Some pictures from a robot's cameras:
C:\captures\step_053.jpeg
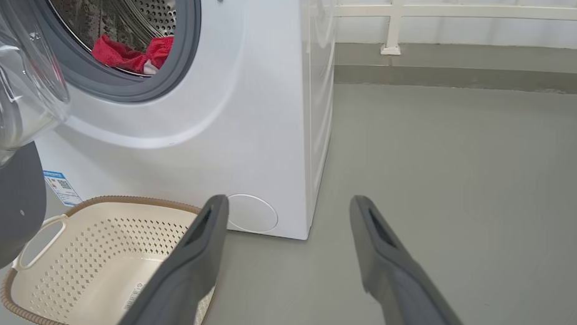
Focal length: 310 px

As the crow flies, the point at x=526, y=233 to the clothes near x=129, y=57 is 770 mm.
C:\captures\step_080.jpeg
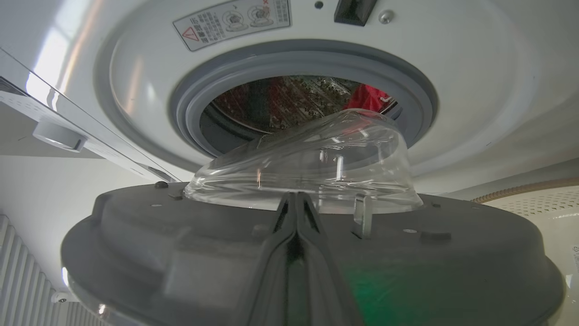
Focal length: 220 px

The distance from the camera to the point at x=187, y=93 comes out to 186 mm.
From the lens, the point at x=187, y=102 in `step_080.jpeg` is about 200 mm away.
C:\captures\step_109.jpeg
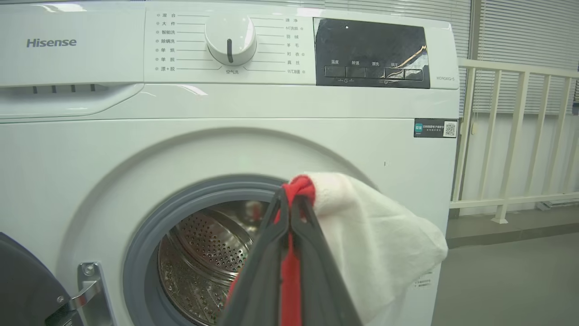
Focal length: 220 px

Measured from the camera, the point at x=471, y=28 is 1083 mm away.
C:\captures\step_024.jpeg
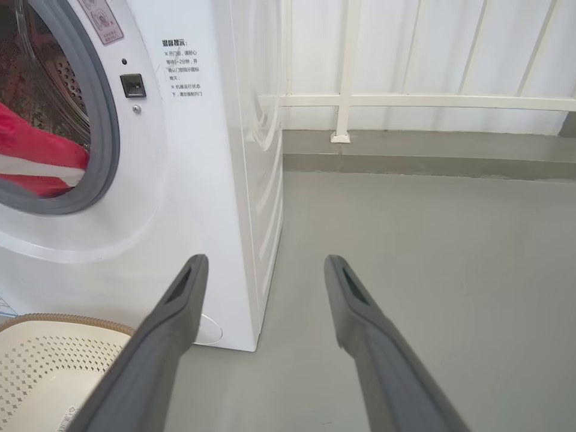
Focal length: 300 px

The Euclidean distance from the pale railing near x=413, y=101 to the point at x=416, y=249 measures 530 mm.
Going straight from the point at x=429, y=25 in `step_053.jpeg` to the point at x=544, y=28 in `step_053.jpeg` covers 373 mm.
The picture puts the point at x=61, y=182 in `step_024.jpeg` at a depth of 324 mm.
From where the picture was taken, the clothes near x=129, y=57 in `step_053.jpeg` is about 532 mm away.
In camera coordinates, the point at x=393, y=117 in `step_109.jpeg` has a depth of 269 mm.
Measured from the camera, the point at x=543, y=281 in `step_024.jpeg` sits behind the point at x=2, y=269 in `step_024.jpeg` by 199 mm.
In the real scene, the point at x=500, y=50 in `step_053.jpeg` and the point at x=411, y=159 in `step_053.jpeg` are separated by 655 mm, point to point.
